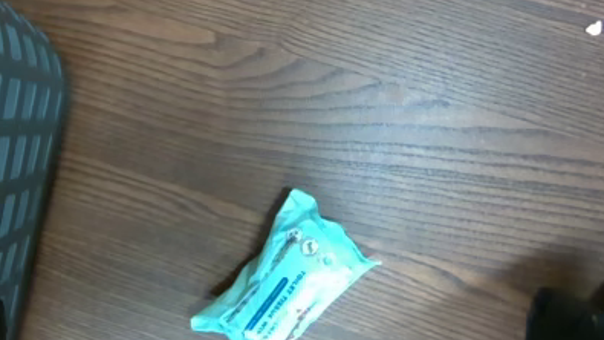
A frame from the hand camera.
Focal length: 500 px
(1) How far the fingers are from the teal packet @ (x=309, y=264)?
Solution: approx. 10.6 inches
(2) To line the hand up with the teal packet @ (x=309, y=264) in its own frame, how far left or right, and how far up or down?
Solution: right by 1.4 inches, down by 6.5 inches
